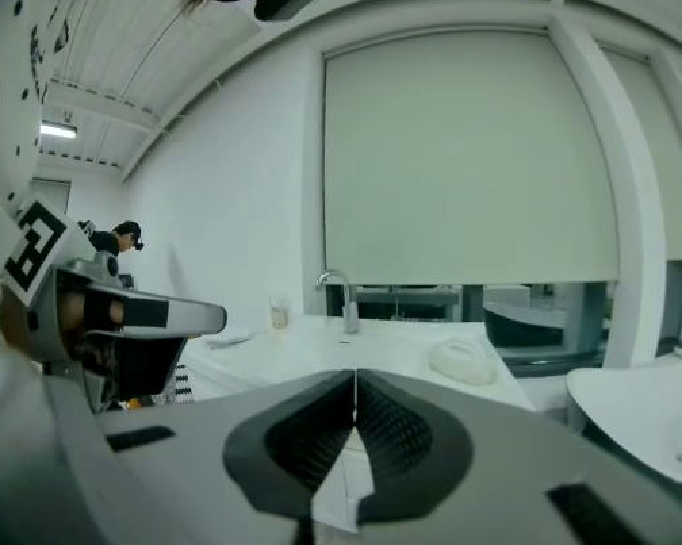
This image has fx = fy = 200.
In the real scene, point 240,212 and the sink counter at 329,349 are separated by 94 cm, point to point.
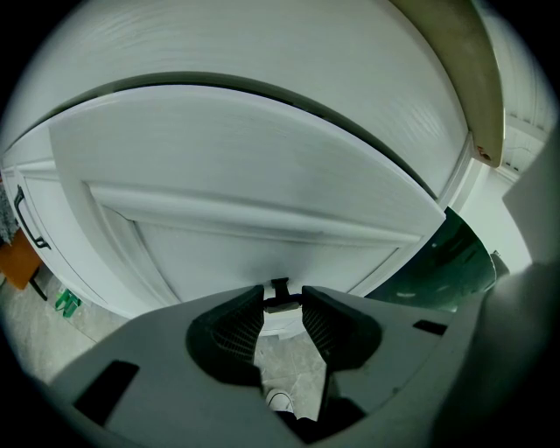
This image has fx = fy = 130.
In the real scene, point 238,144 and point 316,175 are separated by 4 cm, point to point.
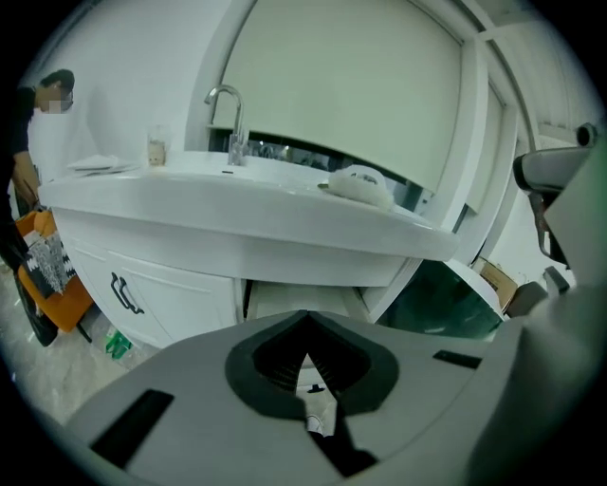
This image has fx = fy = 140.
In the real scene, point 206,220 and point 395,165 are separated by 100 cm, point to point.
